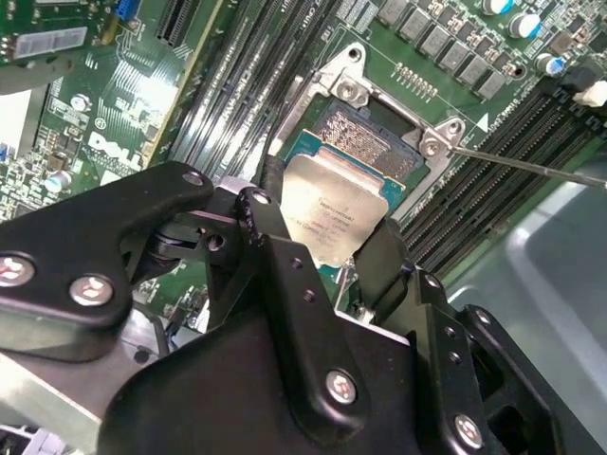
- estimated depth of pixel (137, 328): 26.6 cm
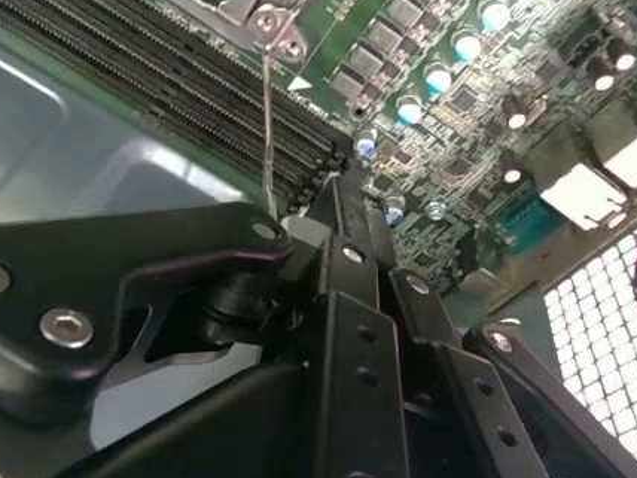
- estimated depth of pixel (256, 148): 23.0 cm
